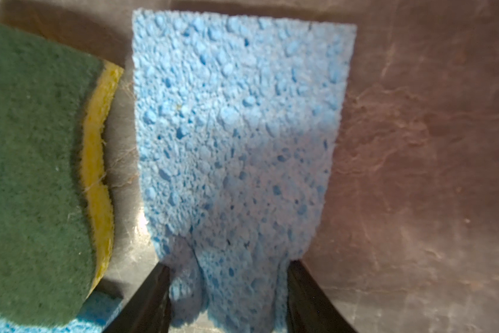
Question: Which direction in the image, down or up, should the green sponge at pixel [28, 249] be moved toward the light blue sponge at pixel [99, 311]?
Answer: down

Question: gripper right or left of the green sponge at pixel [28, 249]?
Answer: right

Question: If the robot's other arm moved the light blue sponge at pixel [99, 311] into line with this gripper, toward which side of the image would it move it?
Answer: right

